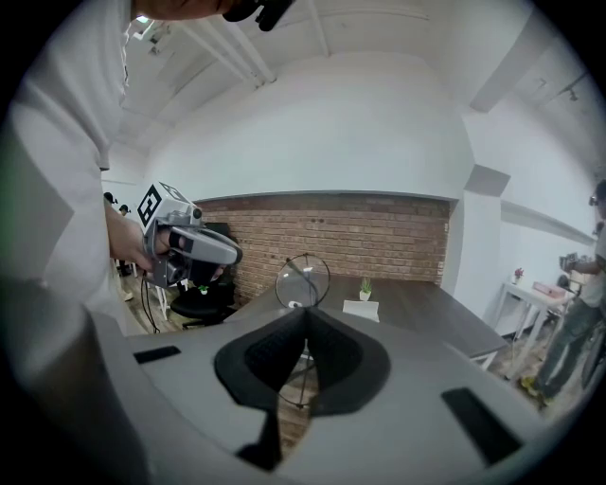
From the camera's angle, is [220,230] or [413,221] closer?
[413,221]

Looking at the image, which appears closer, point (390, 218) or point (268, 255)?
point (390, 218)

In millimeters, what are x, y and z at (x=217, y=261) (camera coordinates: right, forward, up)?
(-121, 176, -33)

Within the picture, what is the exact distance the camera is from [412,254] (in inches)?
37.79

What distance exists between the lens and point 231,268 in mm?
1560

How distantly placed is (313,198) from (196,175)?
1.601 metres

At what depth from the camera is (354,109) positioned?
88.3cm

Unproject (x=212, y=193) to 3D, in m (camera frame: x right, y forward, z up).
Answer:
(-1.052, 1.406, 0.498)

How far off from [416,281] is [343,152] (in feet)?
3.742

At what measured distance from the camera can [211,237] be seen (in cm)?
22.0

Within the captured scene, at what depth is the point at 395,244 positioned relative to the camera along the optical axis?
1.001 meters

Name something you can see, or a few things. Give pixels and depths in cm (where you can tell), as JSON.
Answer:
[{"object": "glasses", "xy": [304, 279]}, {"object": "case", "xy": [361, 308], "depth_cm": 61.0}]

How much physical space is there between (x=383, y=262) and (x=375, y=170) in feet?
2.292

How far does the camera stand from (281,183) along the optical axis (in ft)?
3.678

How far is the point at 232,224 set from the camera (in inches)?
59.36

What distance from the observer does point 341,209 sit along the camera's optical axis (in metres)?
1.119

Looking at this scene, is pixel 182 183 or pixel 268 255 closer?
pixel 268 255

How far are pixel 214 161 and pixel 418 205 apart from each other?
6.814 ft
